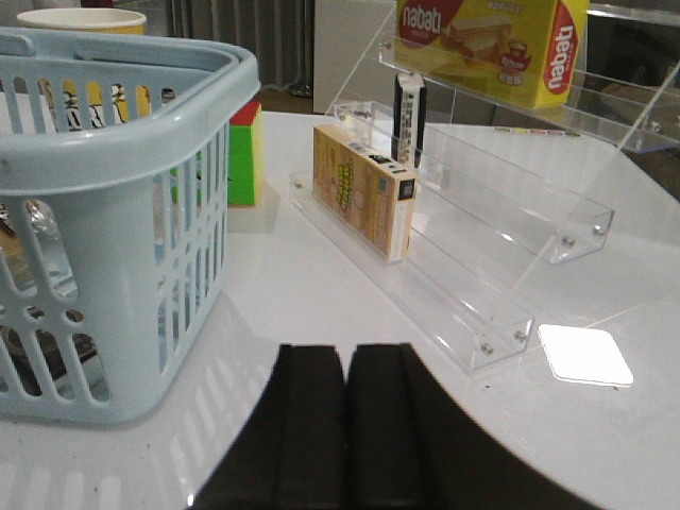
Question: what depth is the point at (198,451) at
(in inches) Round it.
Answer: 12

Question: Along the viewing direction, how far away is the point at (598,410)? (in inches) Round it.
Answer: 14

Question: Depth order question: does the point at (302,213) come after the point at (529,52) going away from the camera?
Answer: Yes

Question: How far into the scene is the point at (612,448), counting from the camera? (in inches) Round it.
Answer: 13

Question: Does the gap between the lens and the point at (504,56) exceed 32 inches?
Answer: No

